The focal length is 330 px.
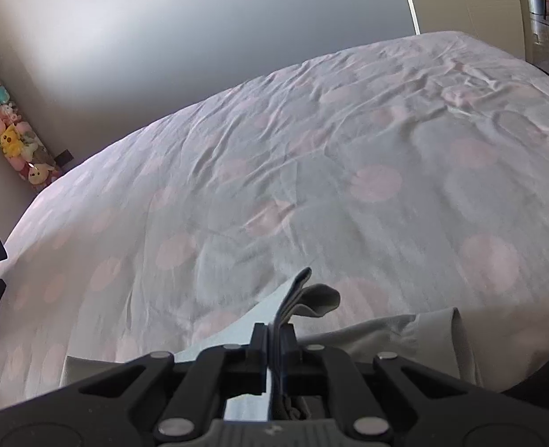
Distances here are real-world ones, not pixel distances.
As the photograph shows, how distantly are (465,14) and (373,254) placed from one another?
5.644 ft

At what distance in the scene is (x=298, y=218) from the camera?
16.96 inches

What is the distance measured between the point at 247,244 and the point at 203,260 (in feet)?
0.217

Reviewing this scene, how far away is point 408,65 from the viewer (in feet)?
2.264

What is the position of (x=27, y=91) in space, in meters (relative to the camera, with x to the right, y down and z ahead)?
(-1.572, -0.889, 1.577)

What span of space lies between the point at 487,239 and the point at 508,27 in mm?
1871

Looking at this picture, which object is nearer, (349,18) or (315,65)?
(315,65)

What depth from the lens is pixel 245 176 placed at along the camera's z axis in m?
0.552

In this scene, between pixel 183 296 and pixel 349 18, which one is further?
pixel 349 18

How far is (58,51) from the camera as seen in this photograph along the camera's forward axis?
145.6 centimetres

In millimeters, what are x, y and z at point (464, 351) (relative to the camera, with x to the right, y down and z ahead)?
(164, 107, 237)

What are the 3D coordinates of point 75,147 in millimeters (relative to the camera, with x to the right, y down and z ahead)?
(-1315, -530, 1892)

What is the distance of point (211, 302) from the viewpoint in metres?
0.386

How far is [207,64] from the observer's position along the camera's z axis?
161.2 centimetres

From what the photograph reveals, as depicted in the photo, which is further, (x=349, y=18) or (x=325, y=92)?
(x=349, y=18)

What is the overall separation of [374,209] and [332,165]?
119mm

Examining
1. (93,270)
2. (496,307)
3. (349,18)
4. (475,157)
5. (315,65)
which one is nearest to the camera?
(496,307)

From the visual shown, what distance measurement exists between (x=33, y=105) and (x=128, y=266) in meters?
1.954

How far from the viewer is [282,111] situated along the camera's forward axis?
2.307 feet

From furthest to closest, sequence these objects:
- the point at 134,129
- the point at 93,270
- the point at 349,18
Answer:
the point at 134,129
the point at 349,18
the point at 93,270

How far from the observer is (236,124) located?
741mm

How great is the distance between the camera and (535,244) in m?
0.275

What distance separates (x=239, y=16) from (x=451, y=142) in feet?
4.758
